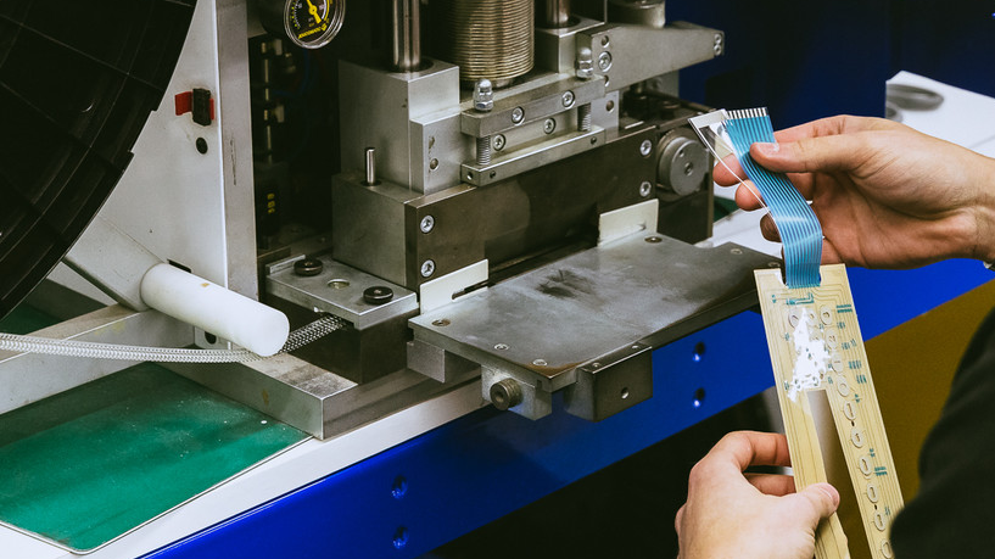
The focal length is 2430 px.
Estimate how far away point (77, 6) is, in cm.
111.1
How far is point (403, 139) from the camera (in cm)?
125.8
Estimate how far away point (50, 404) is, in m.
1.221
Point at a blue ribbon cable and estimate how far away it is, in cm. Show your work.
Position in the image: (780, 200)
Endpoints: (738, 108), (816, 284)
Span in the image = √((816 − 738)² + (284 − 108)²) = 193 px
Physical span ≈ 10.2 cm
Depth = focal length × physical span ÷ span in the image = 2430 × 10.2 ÷ 193 = 128.4 cm
